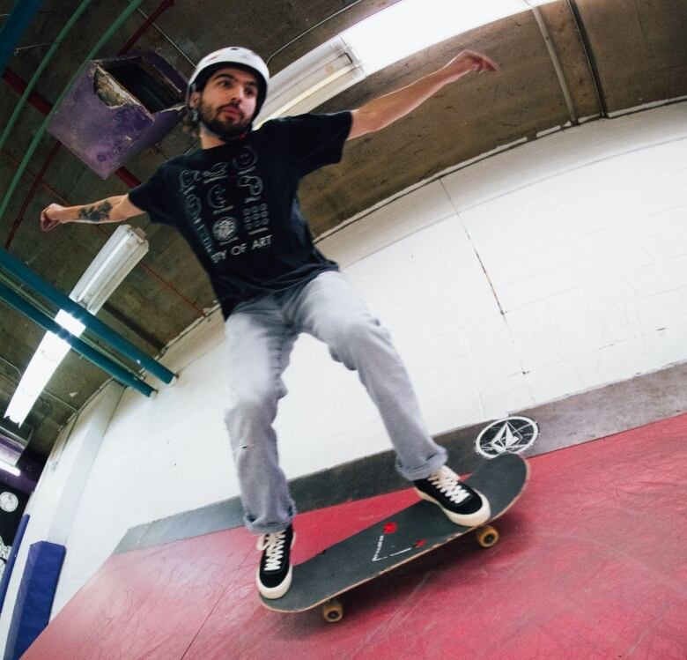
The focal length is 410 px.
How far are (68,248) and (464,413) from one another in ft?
13.5

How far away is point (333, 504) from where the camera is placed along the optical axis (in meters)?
1.94

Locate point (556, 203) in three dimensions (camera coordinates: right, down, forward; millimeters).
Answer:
(1514, -903, 2918)

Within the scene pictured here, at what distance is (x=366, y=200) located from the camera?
4211 millimetres

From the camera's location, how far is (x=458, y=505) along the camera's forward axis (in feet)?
3.83

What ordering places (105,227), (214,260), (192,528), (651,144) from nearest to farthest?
(214,260)
(192,528)
(651,144)
(105,227)

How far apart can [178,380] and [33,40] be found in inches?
117

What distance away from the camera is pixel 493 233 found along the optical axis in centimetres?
294

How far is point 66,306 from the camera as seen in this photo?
3.54 m

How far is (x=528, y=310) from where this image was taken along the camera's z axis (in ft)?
7.48

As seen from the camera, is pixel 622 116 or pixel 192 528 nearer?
pixel 192 528

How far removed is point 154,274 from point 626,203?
4074mm

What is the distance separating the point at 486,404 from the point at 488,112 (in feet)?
9.61

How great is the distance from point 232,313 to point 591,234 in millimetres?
2241

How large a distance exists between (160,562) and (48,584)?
165 centimetres

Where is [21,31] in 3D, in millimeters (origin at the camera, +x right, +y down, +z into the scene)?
(-1939, -1798, 2469)

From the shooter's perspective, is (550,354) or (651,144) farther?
(651,144)

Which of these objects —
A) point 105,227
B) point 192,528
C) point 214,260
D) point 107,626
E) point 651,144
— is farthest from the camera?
point 105,227

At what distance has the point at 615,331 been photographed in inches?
76.9

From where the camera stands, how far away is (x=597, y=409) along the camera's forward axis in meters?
1.64

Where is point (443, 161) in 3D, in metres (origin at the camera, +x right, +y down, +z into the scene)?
(0.97, -1.63, 3.96)

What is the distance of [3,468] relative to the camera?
5.47 meters
